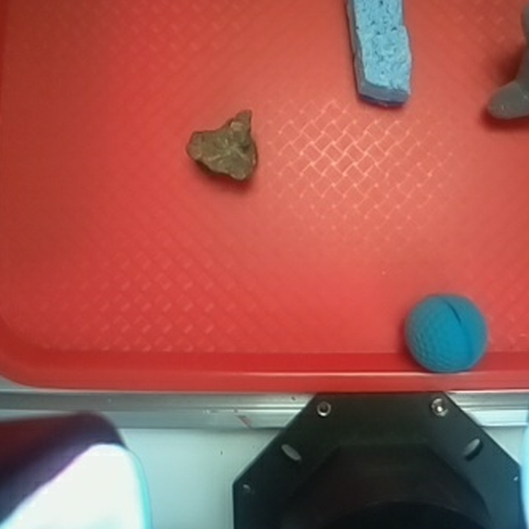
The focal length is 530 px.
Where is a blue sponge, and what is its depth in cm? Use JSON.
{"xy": [382, 46], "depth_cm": 27.1}
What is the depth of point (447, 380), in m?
0.269
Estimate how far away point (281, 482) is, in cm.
26.5
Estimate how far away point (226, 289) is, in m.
0.284
